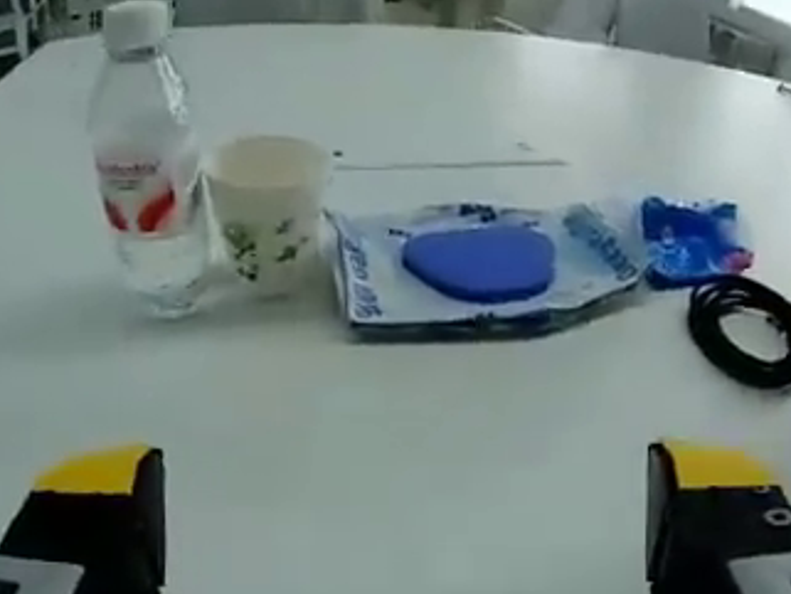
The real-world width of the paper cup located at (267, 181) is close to 2.3 in.
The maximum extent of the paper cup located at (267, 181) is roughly 3.7 in.
